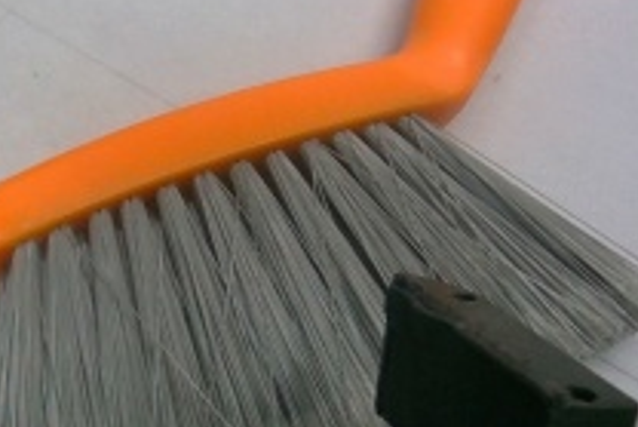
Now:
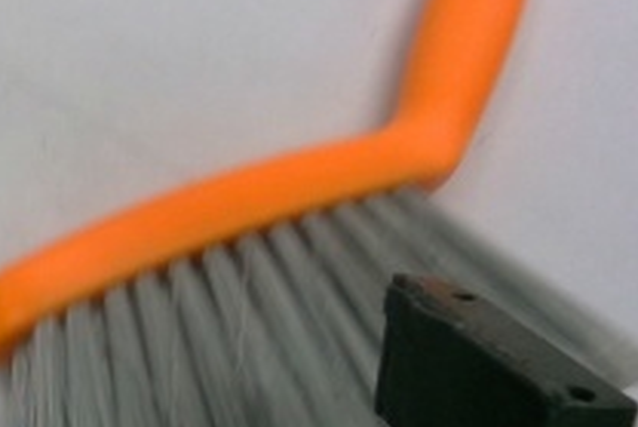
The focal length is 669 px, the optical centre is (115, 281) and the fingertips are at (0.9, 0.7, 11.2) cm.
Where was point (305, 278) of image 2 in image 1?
[302, 206]
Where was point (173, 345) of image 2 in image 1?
[159, 269]
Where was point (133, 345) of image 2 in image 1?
[117, 268]
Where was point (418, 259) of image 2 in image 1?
[428, 186]
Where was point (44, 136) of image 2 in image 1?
[35, 66]
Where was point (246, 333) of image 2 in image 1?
[238, 259]
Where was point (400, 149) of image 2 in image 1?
[410, 78]
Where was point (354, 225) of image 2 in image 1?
[357, 154]
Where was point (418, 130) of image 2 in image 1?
[430, 59]
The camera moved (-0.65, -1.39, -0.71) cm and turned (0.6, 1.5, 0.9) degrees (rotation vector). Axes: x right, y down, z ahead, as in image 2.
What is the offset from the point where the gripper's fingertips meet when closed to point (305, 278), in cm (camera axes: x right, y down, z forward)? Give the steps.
Match in image 1: (302, 206)
Lens distortion: small
With the camera's turn undone = (302, 206) rotated by (-0.6, -1.5, -0.9) degrees = (282, 211)
Disparity in y = 211 - 278 = -67 px
Pixels from centre = 211 - 281 = -70 px
Depth = (focal length * move down - pixels from centre * move ahead) / disparity = (669 * (-1.39) - (-70) * (-0.71)) / (-67) = (-929.91 - 49.7) / (-67) = -979.61 / (-67) = 14.6 cm
Right of the camera = (x - centre x) * depth / focal length = (305 - 115) * 14.6 / 669 = 4.1 cm
Down from the camera = (y - centre y) * depth / focal length = (278 - 281) * 14.6 / 669 = -0.1 cm
From the fingertips = (right, down, depth) - fingertips = (4.1, -0.1, 14.6) - (0.9, 0.7, 11.2) = (3.2, -0.8, 3.4) cm
Would closing now pinch that exact spot? no
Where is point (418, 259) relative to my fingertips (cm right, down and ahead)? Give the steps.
Match in image 1: (428, 186)
Lens distortion: small
With the camera's turn undone = (428, 186) rotated by (-0.6, -1.5, -0.9) degrees = (405, 190)
Disparity in y = 190 - 259 = -69 px
Pixels from centre = 190 - 281 = -91 px
Depth = (focal length * move down - pixels from centre * move ahead) / disparity = (669 * (-1.39) - (-91) * (-0.71)) / (-69) = (-929.91 - 64.61) / (-69) = -994.52 / (-69) = 14.4 cm
Right of the camera = (x - centre x) * depth / focal length = (418 - 115) * 14.4 / 669 = 6.5 cm
Down from the camera = (y - centre y) * depth / focal length = (259 - 281) * 14.4 / 669 = -0.5 cm
From the fingertips = (right, down, depth) - fingertips = (6.5, -0.5, 14.4) - (0.9, 0.7, 11.2) = (5.6, -1.2, 3.2) cm
Would closing now pinch that exact spot? no
